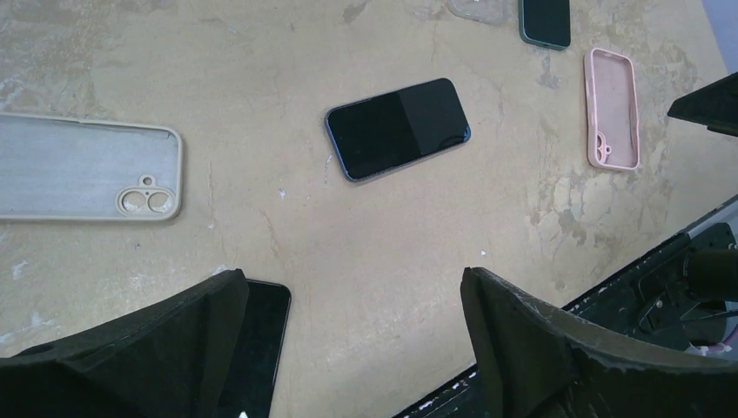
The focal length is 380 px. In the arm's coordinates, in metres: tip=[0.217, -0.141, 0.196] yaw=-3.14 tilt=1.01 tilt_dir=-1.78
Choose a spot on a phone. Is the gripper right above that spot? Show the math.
Phone: pixel (398, 126)
Where the gripper would land: (296, 270)
Offset right in the image ≈ 0.092 m
Offset up in the image ≈ 0.138 m
Image right, in the arm's axes = (cos(yaw), sin(yaw)) = (cos(-3.14), sin(-3.14)) = (-1.000, -0.002)
Image up, in the arm's axes = (-sin(yaw), cos(yaw)) = (0.002, -1.000)
Move = offset right × image right + offset up × image up = 0.092 × (-1.000, -0.002) + 0.138 × (0.002, -1.000) = (-0.092, -0.138) m
Target = tip + move = (0.217, -0.141) + (-0.092, -0.138) = (0.125, -0.279) m
Distance to move = √((-0.092)² + (-0.138)²) = 0.166 m
Lined up (within 0.02 m)? 0.166 ≥ 0.02, so no
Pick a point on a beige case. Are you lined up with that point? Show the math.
Beige case: pixel (90, 170)
Where the gripper would land: (296, 270)
Offset right in the image ≈ -0.157 m
Offset up in the image ≈ 0.074 m
Image right, in the arm's axes = (cos(yaw), sin(yaw)) = (cos(-3.14), sin(-3.14)) = (-1.000, -0.002)
Image up, in the arm's axes = (-sin(yaw), cos(yaw)) = (0.002, -1.000)
Move = offset right × image right + offset up × image up = -0.157 × (-1.000, -0.002) + 0.074 × (0.002, -1.000) = (0.157, -0.074) m
Target = tip + move = (0.217, -0.141) + (0.157, -0.074) = (0.374, -0.215) m
Distance to move = √(0.157² + (-0.074)²) = 0.174 m
Lined up (within 0.02 m)? 0.174 ≥ 0.02, so no
